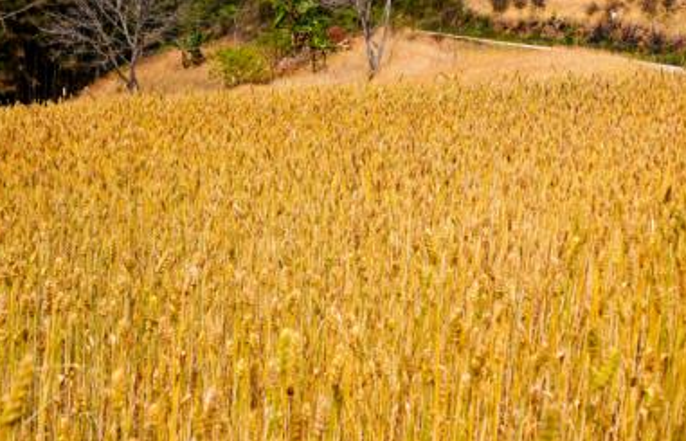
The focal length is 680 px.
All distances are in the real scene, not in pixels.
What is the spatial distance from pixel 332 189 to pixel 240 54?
2887 cm

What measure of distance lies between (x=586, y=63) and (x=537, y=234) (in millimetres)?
19250

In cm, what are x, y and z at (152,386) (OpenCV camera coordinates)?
(-72, 62, 259)

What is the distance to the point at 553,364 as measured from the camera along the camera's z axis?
228cm

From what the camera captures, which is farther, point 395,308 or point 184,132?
point 184,132

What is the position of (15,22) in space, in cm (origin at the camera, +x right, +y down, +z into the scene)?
(-1644, -994, 3317)

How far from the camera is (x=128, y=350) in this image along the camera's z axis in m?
3.08

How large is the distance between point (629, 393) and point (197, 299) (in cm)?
208

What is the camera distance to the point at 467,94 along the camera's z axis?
1251 cm

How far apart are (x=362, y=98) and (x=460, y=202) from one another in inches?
298

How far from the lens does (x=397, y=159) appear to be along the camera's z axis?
6.71 metres

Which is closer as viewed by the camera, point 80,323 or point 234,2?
point 80,323

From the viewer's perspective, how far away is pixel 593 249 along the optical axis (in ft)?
13.2

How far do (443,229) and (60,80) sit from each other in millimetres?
39080

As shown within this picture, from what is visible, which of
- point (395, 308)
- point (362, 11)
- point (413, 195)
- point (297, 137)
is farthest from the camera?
point (362, 11)

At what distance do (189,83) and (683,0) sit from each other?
24.6 meters

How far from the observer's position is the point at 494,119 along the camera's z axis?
9360 mm

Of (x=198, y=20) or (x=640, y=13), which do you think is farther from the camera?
(x=198, y=20)

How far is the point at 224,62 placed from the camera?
3264cm

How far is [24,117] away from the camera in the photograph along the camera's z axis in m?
10.5

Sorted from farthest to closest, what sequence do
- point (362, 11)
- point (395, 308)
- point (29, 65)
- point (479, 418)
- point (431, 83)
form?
point (29, 65) → point (362, 11) → point (431, 83) → point (395, 308) → point (479, 418)

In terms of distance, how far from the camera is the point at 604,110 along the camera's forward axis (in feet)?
32.5

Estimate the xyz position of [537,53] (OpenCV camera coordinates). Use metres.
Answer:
(7.90, -6.85, 27.64)
